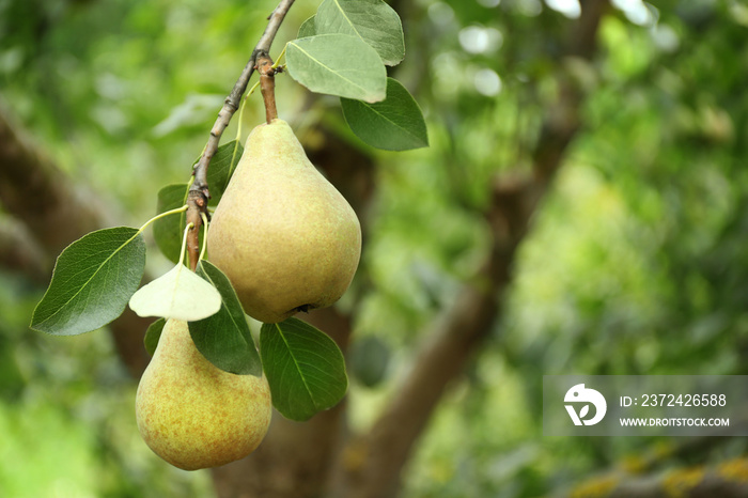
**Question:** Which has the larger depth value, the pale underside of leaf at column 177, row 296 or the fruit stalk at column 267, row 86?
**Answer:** the fruit stalk

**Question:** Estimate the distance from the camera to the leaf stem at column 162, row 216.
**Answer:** about 545 mm

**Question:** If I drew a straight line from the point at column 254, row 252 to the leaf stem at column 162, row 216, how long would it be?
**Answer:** about 83 mm

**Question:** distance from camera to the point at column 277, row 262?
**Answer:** about 483 mm

